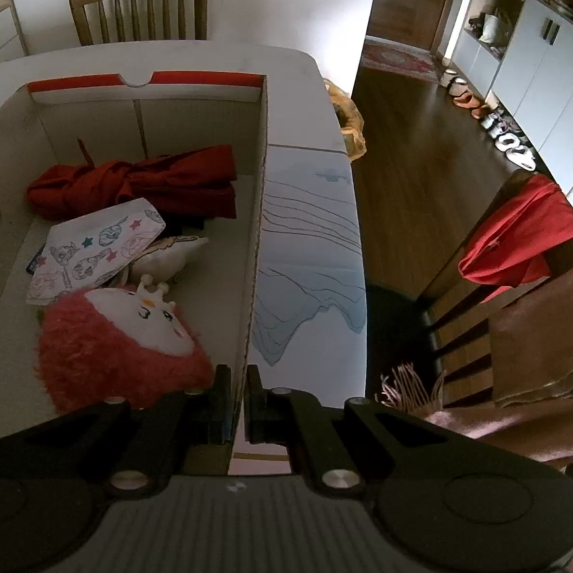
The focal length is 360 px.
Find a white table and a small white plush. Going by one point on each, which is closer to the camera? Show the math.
White table: pixel (306, 110), depth ≈ 37.7 cm
Small white plush: pixel (173, 255), depth ≈ 22.3 cm
Comparison: 22.3 < 37.7
Closer: small white plush
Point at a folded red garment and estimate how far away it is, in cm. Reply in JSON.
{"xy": [142, 183], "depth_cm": 24.3}
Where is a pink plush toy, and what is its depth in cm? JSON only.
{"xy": [113, 346], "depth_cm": 14.9}
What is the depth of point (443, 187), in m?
1.354
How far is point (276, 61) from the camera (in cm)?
44.2
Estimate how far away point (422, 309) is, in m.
0.612
